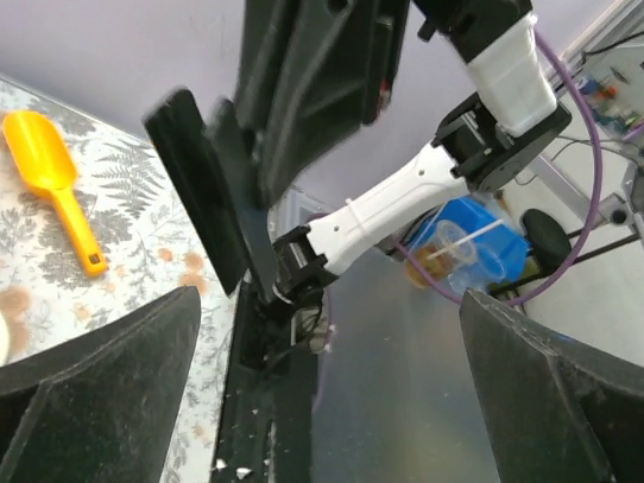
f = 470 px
Q: Order point (x=617, y=297) and point (x=383, y=153) by distance to the camera: which is closest?
A: point (x=383, y=153)
Q: What's the camera depth reading for point (x=150, y=444)? Measure in cm. A rough figure will do.
A: 11 centimetres
Q: From this vantage point, how far off is point (x=111, y=210)? Measure in cm. A rough figure will do.
A: 63 centimetres
Q: distance from camera to point (x=412, y=281)? Measure in cm. A rough figure will do.
A: 91 centimetres
